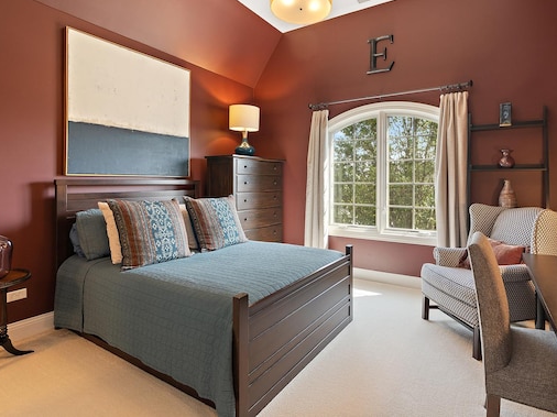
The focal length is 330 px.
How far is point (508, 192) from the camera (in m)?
3.39
